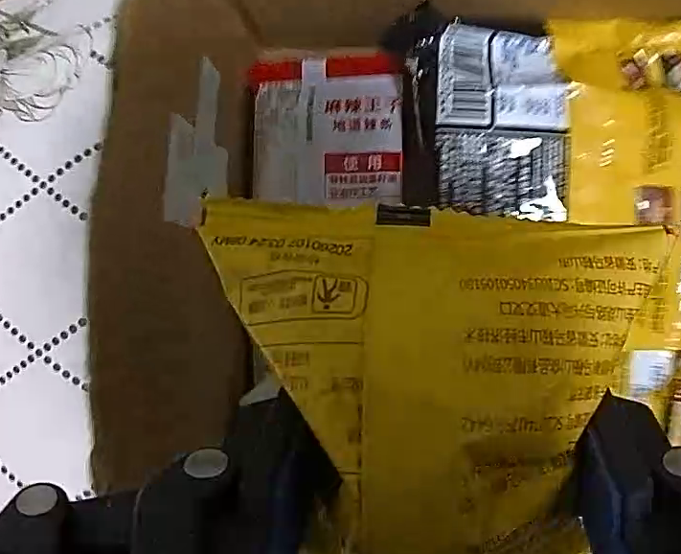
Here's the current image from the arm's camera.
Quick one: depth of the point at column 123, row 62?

11.9 cm.

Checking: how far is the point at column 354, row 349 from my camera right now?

8.3 cm.

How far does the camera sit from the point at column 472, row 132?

16.9 cm.

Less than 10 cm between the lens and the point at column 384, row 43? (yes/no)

No.

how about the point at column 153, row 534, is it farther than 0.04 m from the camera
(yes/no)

Yes.

